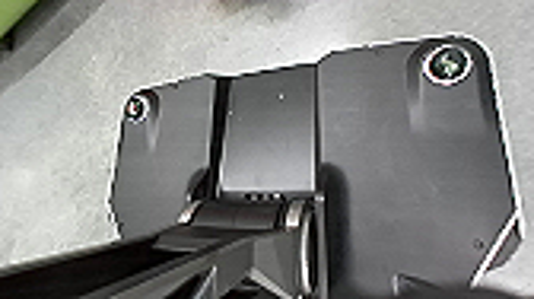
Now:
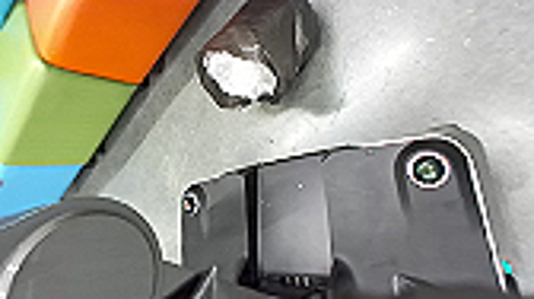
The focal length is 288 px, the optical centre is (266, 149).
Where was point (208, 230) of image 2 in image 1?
[156, 140]
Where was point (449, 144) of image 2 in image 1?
[472, 42]
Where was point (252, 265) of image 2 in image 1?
[212, 180]
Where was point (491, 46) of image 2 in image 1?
[481, 1]
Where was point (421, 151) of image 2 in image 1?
[440, 45]
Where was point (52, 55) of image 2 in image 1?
out of view
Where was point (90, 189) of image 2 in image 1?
out of view
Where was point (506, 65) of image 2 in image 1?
[492, 20]
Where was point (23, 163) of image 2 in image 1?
out of view
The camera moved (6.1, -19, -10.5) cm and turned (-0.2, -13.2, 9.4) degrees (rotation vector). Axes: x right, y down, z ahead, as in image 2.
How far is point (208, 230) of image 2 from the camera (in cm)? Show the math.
Same point in image 1: (156, 140)
Lens distortion: small
Without the rotation = (156, 140) rotated by (0.2, 13.2, -9.4) degrees = (227, 151)
Disparity in y = 151 - 230 = -79 px
Pixels from centre = 151 - 149 = 2 px
Depth = (focal length * move down - pixels from centre * move ahead) / disparity = (288 * (-19) - 2 * (-10.5)) / (-79) = (-5472 - (-21)) / (-79) = -5451 / (-79) = 69.0 cm
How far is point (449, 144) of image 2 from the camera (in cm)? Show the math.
Same point in image 1: (472, 42)
Lens distortion: small
Without the rotation = (472, 42) rotated by (0.2, 13.2, -9.4) degrees = (567, -29)
Disparity in y = -29 - 144 = -173 px
Pixels from centre = -29 - 149 = -178 px
Depth = (focal length * move down - pixels from centre * move ahead) / disparity = (288 * (-19) - (-178) * (-10.5)) / (-173) = (-5472 - 1869) / (-173) = -7341 / (-173) = 42.4 cm
